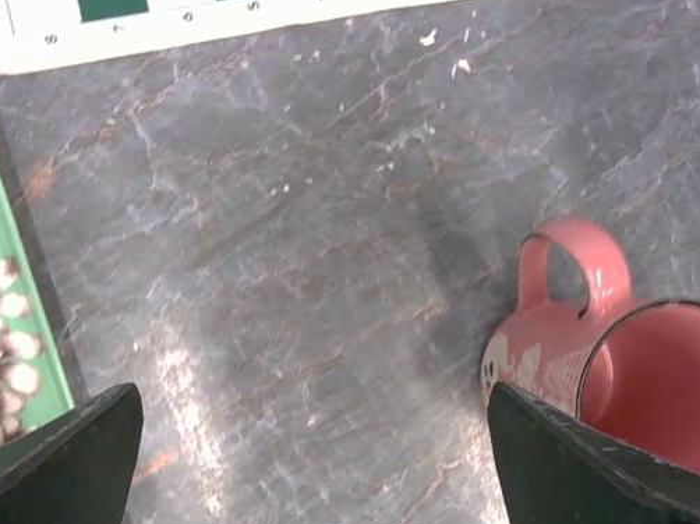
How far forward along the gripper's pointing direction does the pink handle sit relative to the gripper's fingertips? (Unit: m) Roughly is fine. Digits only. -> 0.10
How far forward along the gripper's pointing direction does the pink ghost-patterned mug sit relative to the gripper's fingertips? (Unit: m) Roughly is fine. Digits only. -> 0.09
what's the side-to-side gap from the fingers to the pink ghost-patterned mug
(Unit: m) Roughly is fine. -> 0.17 to the right
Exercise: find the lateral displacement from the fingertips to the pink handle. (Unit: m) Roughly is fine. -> 0.11 to the right
